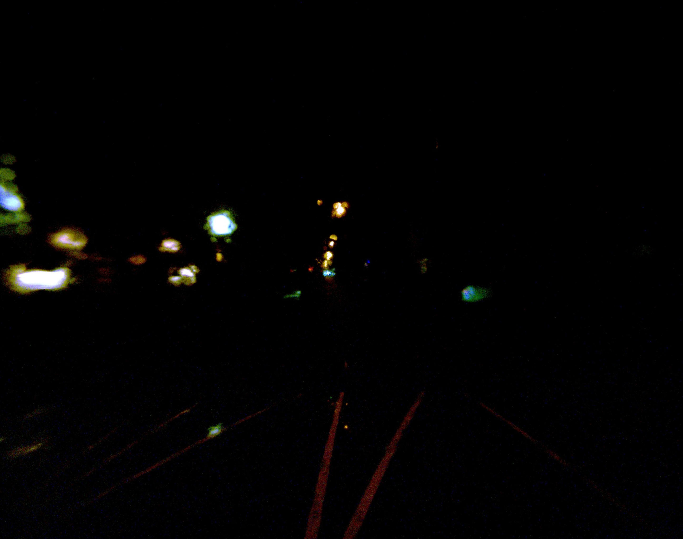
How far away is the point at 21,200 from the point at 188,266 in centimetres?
436

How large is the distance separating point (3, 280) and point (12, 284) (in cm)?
22

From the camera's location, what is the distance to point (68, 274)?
7.30 meters

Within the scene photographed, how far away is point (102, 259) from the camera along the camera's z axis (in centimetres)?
817

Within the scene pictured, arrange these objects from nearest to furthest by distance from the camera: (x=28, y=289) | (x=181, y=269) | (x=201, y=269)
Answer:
(x=28, y=289)
(x=181, y=269)
(x=201, y=269)

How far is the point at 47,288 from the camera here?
6947 mm

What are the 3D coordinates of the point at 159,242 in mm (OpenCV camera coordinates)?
(-6826, -1099, 8932)

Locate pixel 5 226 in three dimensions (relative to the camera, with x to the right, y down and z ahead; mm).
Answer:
(-9115, -1228, 6482)

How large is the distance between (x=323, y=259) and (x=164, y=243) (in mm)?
49142

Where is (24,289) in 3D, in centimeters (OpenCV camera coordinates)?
(-882, 48, 663)

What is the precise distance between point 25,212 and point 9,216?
1.05 feet

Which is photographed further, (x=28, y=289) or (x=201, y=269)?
(x=201, y=269)

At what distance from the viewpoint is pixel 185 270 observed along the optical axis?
374 inches

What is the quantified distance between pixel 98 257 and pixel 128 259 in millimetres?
739

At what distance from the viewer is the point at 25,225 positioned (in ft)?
22.0

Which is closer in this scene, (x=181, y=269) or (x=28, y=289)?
(x=28, y=289)

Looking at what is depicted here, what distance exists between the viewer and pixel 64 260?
23.8ft

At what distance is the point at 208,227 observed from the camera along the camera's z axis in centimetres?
1033

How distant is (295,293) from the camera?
13230mm

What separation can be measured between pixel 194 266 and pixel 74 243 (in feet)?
10.9

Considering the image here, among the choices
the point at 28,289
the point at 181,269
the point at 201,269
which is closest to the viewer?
the point at 28,289

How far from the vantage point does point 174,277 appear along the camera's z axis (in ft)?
25.2
